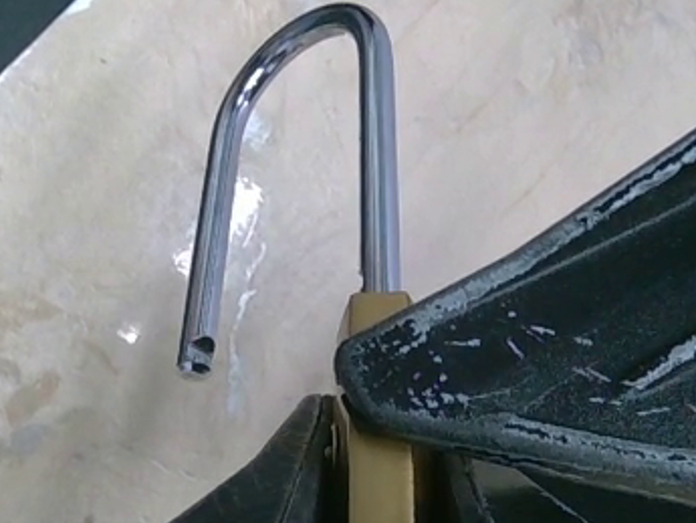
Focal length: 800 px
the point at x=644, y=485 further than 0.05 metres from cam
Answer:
yes
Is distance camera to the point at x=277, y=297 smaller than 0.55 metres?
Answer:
yes
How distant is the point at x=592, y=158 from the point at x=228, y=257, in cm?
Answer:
It comes to 20.4 centimetres.
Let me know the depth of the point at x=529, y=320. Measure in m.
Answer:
Maybe 0.102 metres.
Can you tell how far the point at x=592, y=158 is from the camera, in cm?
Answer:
Around 39.3 centimetres.
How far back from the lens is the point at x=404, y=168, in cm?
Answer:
I'd say 32.9 centimetres.
